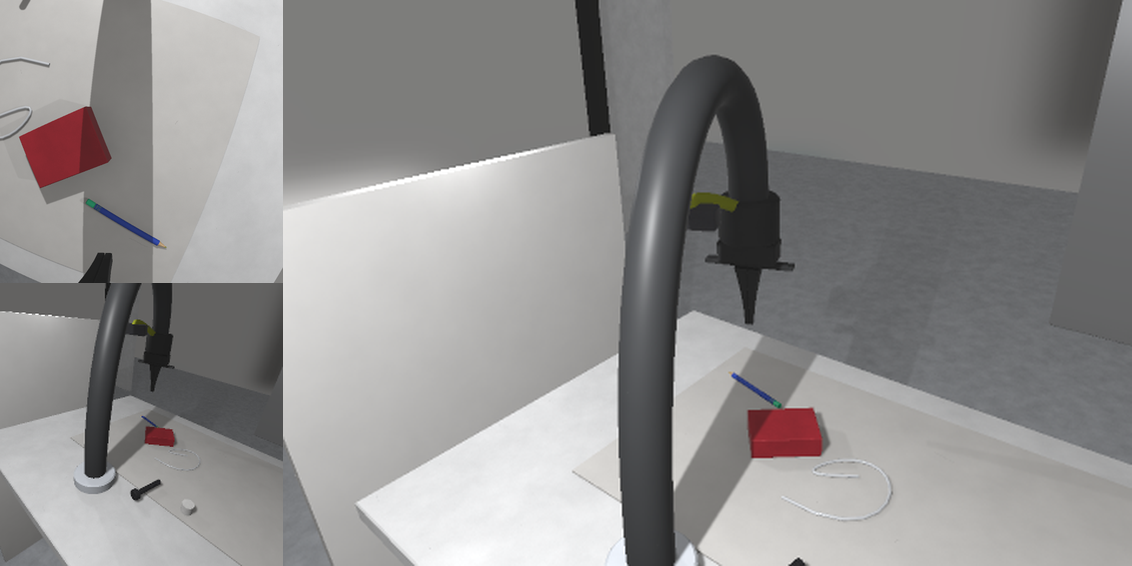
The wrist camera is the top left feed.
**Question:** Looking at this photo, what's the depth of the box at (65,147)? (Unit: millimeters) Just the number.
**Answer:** 266

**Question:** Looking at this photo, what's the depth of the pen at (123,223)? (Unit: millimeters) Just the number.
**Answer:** 294

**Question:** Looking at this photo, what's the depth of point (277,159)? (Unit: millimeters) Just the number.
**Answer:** 288

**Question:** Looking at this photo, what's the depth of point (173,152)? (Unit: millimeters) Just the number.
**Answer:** 289

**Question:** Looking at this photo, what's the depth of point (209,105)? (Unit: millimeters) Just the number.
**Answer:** 282

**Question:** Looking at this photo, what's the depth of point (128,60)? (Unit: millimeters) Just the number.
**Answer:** 279

